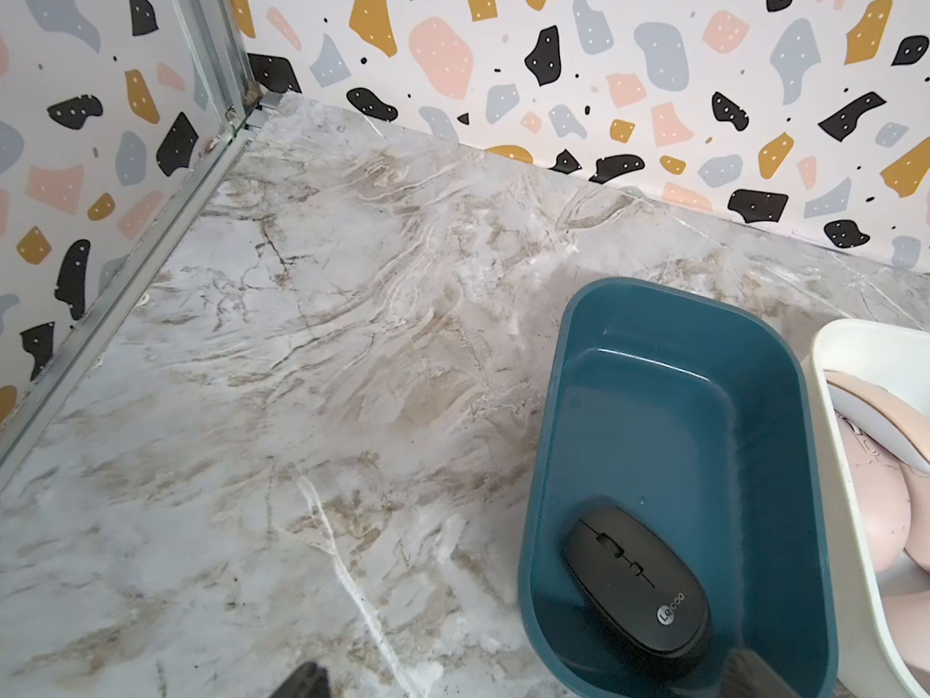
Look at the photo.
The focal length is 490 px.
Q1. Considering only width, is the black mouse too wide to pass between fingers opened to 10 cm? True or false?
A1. False.

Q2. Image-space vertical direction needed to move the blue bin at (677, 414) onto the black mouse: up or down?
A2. down

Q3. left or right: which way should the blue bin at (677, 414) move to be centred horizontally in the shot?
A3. left

